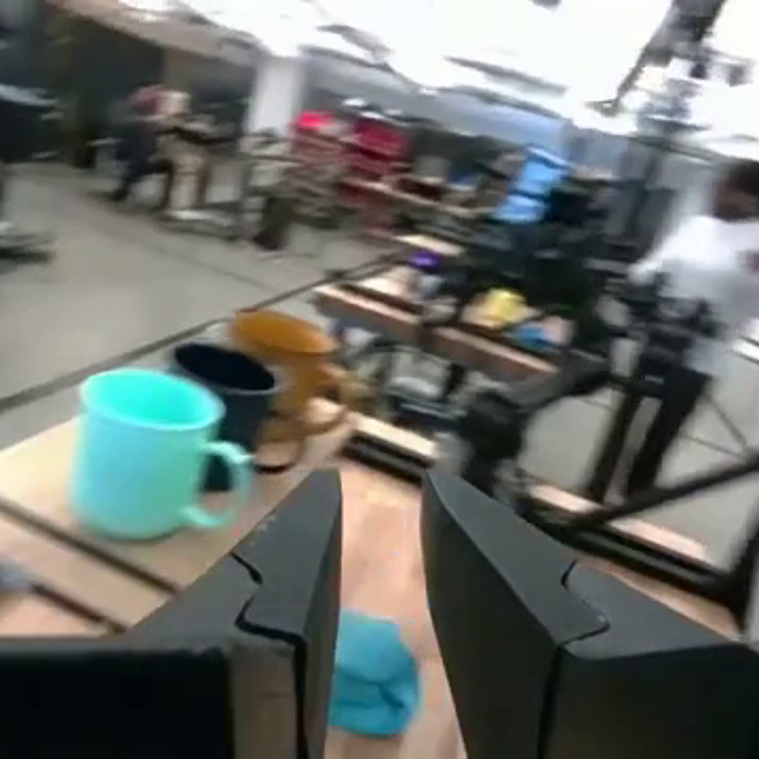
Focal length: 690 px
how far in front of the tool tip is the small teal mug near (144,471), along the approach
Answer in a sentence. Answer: Measured along the approach axis, the fingertips are short of the small teal mug near (144,471) by 27.4 cm.
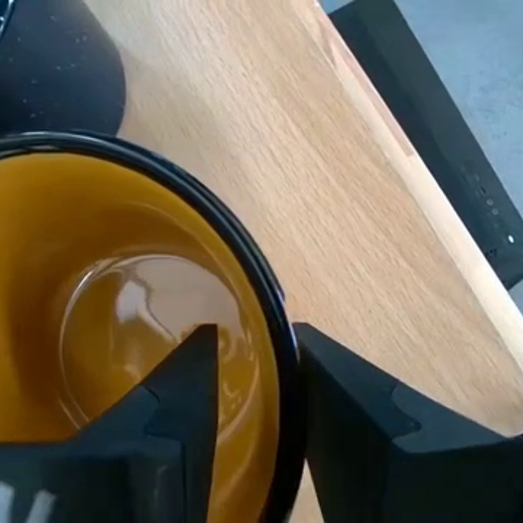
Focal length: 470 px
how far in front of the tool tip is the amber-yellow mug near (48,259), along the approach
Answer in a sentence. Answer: Measured along the approach axis, the fingertips are short of the amber-yellow mug near (48,259) by 3.2 cm.
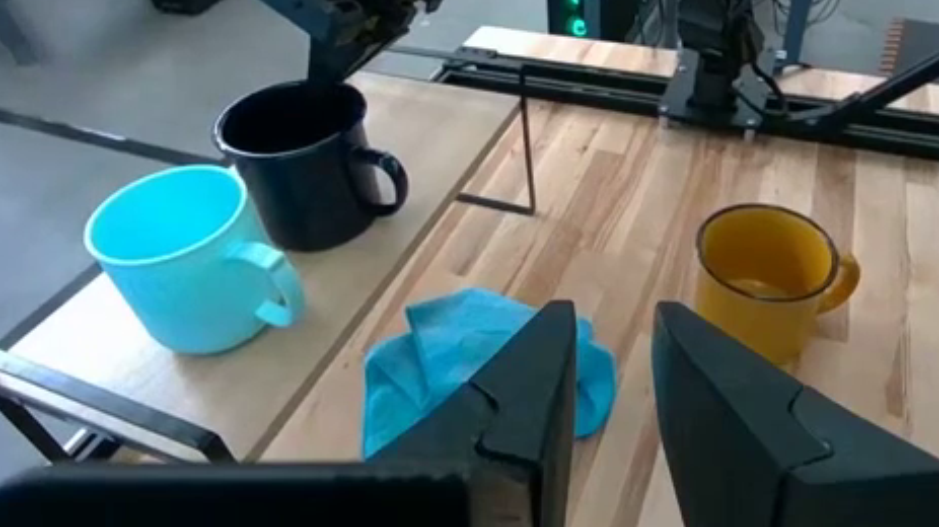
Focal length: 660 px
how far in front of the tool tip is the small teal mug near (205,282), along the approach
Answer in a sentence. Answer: Measured along the approach axis, the fingertips are short of the small teal mug near (205,282) by 23.0 cm.
